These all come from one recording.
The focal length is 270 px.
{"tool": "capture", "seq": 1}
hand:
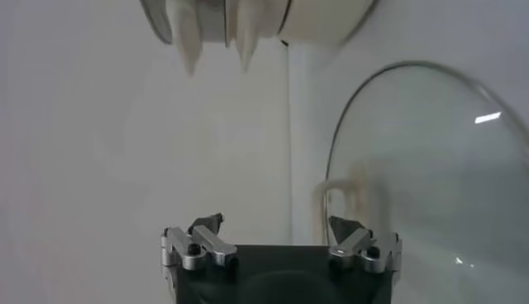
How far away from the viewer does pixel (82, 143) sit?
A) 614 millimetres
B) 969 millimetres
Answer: A
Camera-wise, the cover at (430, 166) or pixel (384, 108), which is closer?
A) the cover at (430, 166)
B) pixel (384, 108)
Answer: A
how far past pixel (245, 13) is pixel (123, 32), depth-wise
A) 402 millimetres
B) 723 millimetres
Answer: A
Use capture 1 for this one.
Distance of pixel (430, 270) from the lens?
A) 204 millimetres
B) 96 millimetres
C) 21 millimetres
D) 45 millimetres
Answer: A
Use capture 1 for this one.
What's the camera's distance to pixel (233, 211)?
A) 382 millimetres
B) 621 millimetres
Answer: B
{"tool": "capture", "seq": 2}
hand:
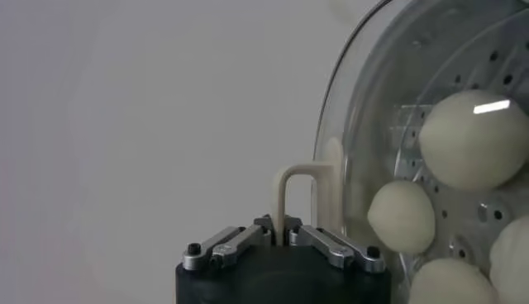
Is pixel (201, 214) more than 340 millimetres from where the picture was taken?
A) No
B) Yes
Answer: B
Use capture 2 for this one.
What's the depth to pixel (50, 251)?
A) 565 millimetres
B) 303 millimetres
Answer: A
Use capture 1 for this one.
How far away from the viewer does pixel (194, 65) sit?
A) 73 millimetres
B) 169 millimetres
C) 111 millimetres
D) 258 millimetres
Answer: D
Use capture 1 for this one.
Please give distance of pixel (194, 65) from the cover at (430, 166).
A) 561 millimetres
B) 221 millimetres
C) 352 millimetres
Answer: B
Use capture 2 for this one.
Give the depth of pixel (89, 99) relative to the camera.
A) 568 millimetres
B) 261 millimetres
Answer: A
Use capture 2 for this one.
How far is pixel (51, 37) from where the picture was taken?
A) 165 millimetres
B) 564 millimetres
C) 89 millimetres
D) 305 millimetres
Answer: B
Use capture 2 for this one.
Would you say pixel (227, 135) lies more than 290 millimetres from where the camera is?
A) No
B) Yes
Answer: B
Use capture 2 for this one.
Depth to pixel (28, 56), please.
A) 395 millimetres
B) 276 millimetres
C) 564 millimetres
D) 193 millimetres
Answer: C
